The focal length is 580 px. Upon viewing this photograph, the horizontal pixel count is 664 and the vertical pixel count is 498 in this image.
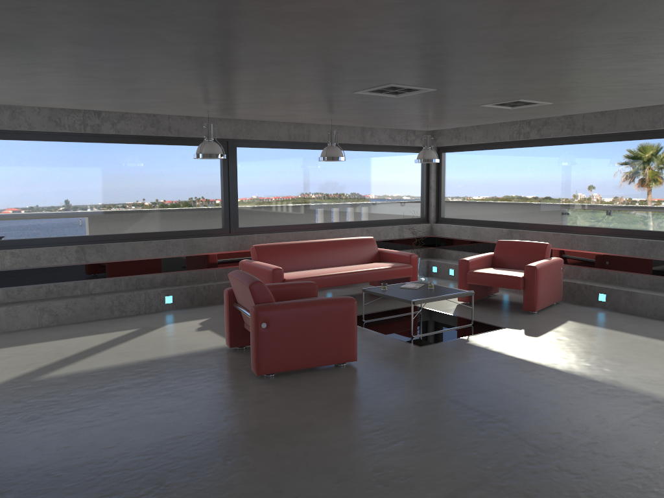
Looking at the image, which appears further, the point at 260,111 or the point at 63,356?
the point at 260,111

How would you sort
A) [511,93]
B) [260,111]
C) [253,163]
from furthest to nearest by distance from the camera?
[253,163] > [260,111] > [511,93]

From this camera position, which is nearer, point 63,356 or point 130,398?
point 130,398

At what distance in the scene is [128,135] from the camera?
8003mm

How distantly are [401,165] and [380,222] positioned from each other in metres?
1.20

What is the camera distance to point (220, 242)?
8.83 meters

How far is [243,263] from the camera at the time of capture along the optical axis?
27.1 feet

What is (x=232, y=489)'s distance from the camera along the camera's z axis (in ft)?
11.0

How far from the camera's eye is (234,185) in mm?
8990

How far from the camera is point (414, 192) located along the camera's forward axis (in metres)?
11.2

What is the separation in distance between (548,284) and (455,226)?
3.10 meters

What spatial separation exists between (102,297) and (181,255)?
1.32 meters

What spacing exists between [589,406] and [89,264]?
6.32 meters

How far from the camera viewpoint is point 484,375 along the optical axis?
5.31m

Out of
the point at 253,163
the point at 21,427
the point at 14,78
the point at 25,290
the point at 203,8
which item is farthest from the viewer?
the point at 253,163

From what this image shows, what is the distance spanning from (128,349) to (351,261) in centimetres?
396

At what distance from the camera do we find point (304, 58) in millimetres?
4010

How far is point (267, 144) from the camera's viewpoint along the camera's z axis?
924 cm

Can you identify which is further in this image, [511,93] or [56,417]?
[511,93]

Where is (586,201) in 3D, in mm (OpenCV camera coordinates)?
(3888, -718, 8784)

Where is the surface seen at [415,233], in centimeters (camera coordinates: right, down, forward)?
(146, -27, 1005)

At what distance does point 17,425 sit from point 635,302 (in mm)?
7271

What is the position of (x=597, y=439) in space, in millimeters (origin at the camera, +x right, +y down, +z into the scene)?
(1835, 1315, 3974)
